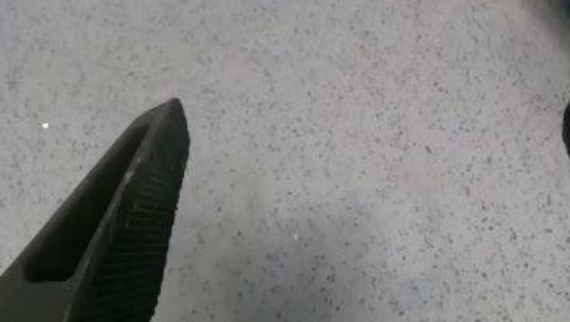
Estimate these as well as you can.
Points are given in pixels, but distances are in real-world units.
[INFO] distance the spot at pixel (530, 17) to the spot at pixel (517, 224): 8 inches.
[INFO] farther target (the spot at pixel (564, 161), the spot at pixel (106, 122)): The spot at pixel (106, 122).
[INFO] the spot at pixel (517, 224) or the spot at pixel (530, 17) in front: The spot at pixel (517, 224).
